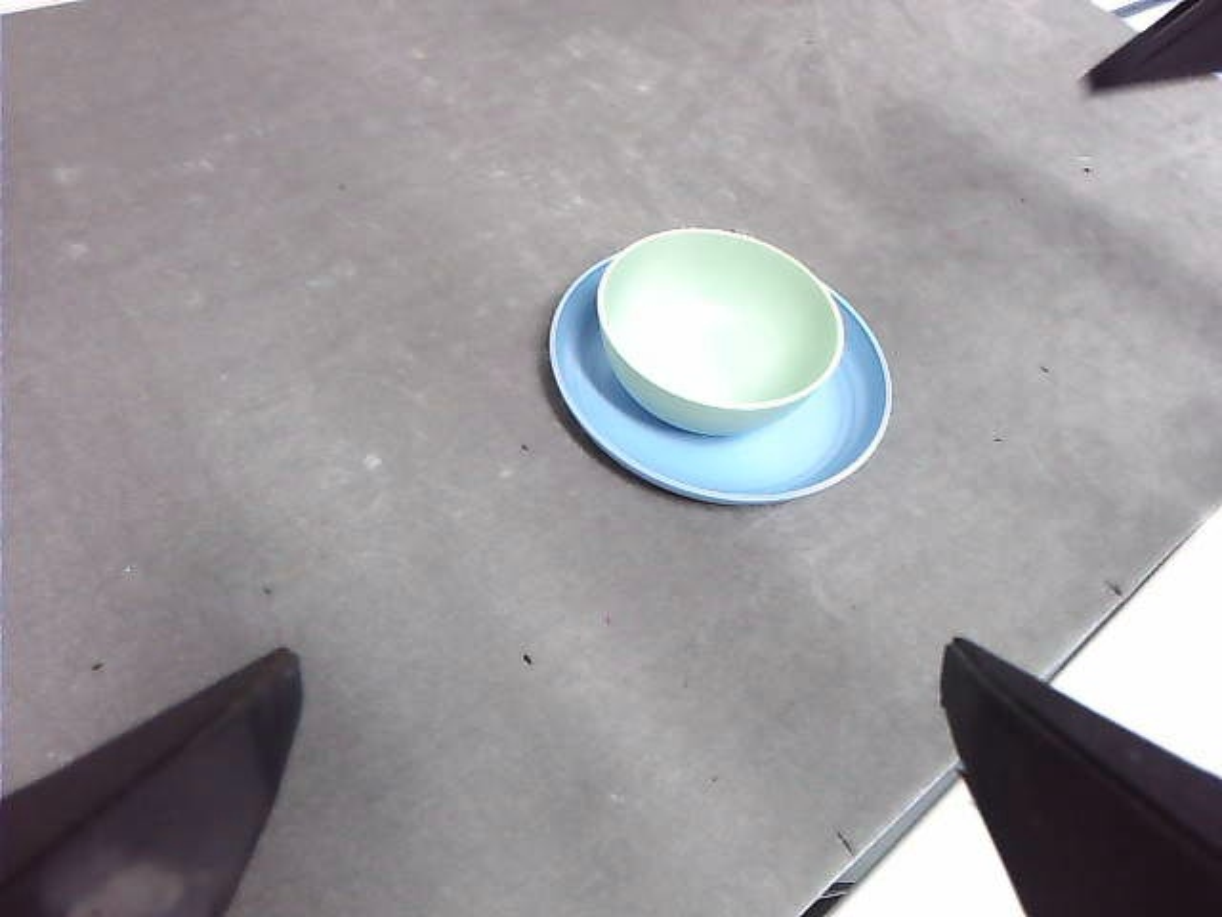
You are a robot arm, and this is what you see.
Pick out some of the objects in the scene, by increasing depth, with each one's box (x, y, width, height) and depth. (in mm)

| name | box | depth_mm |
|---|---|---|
| blue plate | [550, 260, 342, 244] | 498 |
| light green bowl | [598, 229, 246, 207] | 548 |

